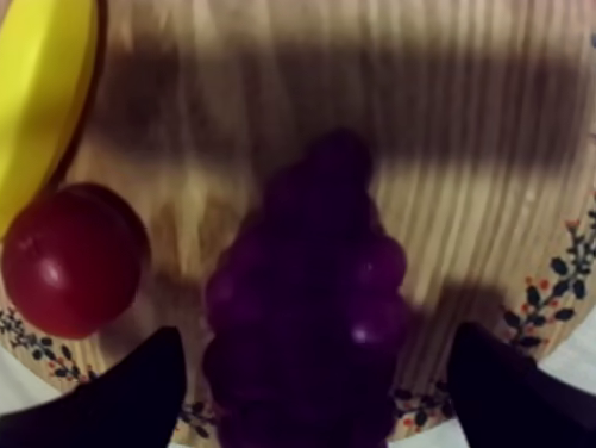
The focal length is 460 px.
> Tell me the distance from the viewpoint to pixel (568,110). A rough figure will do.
Somewhere near 0.12 m.
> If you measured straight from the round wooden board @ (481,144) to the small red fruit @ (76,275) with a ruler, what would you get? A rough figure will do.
0.13 m or so.
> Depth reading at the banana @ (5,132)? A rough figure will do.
About 0.12 m from the camera.
